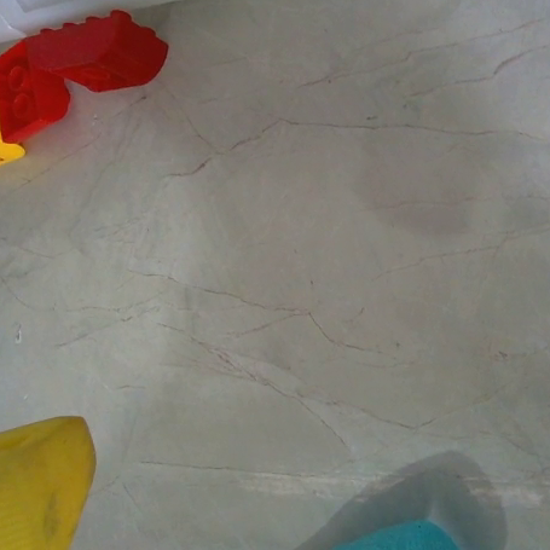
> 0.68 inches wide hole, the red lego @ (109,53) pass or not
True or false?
False.
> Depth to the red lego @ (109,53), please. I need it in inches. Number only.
8.6
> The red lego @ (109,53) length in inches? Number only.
2.2
